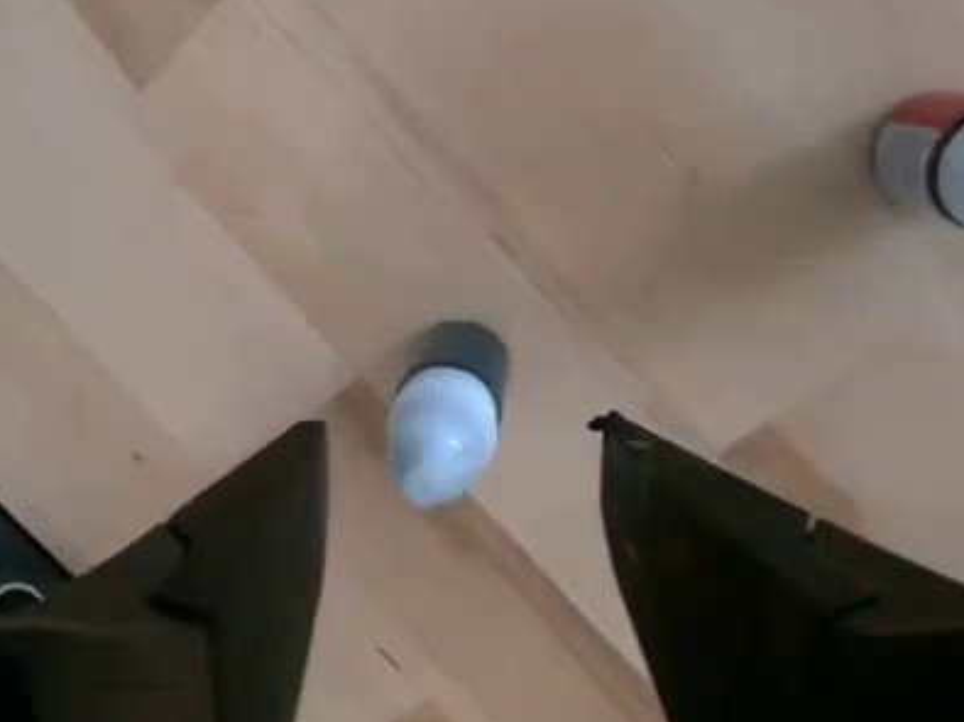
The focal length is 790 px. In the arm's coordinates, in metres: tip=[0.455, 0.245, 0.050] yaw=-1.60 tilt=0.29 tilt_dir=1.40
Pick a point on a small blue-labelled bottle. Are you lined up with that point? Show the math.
Small blue-labelled bottle: pixel (446, 409)
Going straight down, the gripper lands at: (502, 385)
Error right in the picture ~ -0.007 m
Error up in the picture ~ -0.002 m
Picture right, in the arm's axes = (cos(yaw), sin(yaw)) = (cos(-1.60), sin(-1.60)) = (-0.029, -1.000)
Picture up, in the arm's axes = (-sin(yaw), cos(yaw)) = (1.000, -0.029)
Move = error right * picture right + error up * picture up = -0.007 * (-0.029, -1.000) + (-0.002) * (1.000, -0.029) = (-0.002, 0.007) m
New position = tip + move = (0.455, 0.245) + (-0.002, 0.007) = (0.453, 0.252) m
Distance to move = sqrt((-0.002)**2 + 0.007**2) = 0.007 m
Lined up (within 0.02 m)? 0.007 < 0.02, so yes
